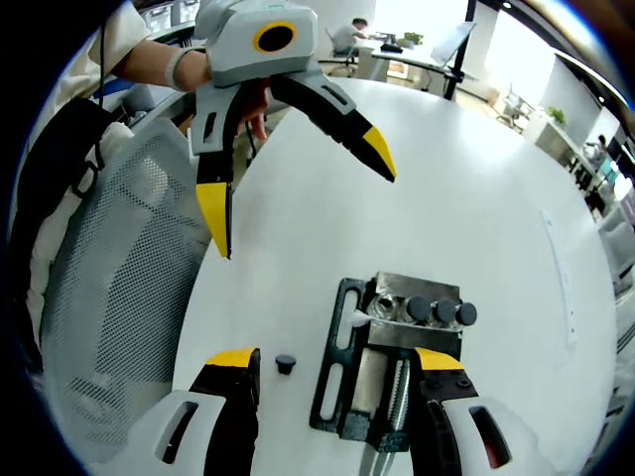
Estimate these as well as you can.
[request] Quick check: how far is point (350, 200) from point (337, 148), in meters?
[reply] Close to 0.118 m.
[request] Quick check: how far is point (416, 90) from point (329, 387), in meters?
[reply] Close to 0.805 m.
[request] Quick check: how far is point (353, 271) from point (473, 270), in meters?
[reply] Close to 0.156 m.
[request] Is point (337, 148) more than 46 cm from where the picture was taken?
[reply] Nope.
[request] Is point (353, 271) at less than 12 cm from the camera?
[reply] Nope.
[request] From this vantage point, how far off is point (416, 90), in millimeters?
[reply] It's about 507 mm away.
